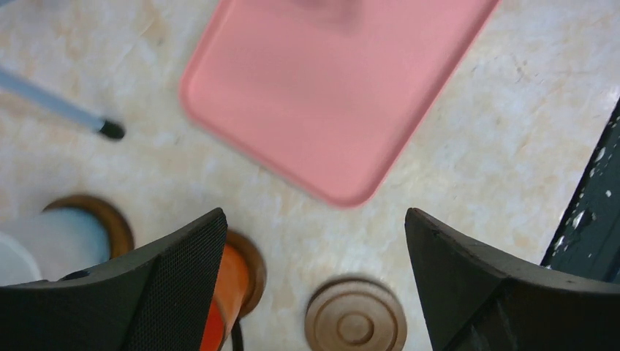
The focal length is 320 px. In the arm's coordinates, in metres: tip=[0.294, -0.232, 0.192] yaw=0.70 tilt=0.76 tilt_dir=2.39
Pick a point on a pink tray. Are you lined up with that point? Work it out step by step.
Pink tray: pixel (317, 74)
Going straight down, the gripper lands at: (334, 174)
Gap right in the image: about -0.018 m
Gap up in the image: about 0.099 m
Image right, in the arm's axes = (cos(yaw), sin(yaw)) = (cos(0.70), sin(0.70)) = (0.765, 0.644)
Image up, in the arm's axes = (-sin(yaw), cos(yaw)) = (-0.644, 0.765)
Move = gap right * image right + gap up * image up = -0.018 * (0.765, 0.644) + 0.099 * (-0.644, 0.765) = (-0.078, 0.064) m
New position = tip + move = (0.294, -0.232) + (-0.078, 0.064) = (0.216, -0.168) m
Distance to move = sqrt((-0.078)^2 + 0.064^2) = 0.101 m
Lined up (within 0.02 m)? 0.101 >= 0.02, so no
